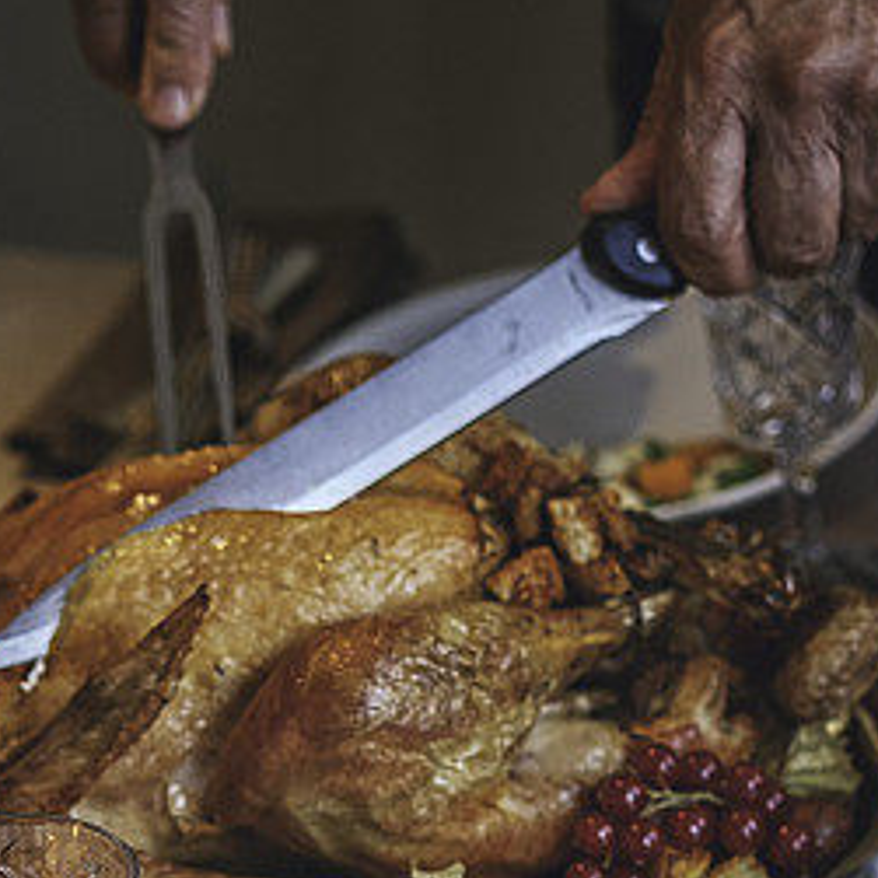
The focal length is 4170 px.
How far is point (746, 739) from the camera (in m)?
1.35
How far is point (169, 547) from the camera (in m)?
1.33
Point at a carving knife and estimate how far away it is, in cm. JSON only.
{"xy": [411, 400], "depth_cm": 135.1}
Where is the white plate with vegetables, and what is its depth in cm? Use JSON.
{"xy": [641, 397], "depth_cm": 171.7}
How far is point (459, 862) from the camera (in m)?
1.30
